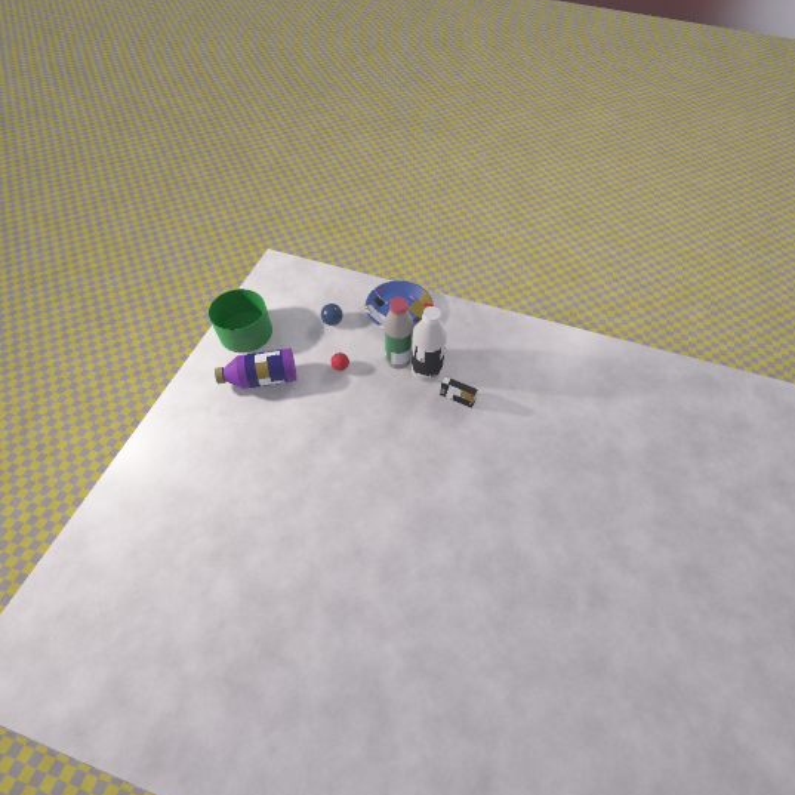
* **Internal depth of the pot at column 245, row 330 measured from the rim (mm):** 65
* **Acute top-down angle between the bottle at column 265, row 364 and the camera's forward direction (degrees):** 78
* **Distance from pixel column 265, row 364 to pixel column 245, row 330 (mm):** 91
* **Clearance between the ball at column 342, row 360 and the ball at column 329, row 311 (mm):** 78
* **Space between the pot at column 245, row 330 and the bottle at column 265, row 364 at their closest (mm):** 39
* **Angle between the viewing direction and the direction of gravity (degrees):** 32
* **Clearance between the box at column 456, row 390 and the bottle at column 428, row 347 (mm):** 24
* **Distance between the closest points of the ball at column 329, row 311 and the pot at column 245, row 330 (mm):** 100
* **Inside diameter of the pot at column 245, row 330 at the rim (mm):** 104
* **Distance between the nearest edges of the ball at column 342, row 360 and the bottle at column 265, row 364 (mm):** 68
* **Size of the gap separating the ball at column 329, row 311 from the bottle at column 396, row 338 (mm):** 116
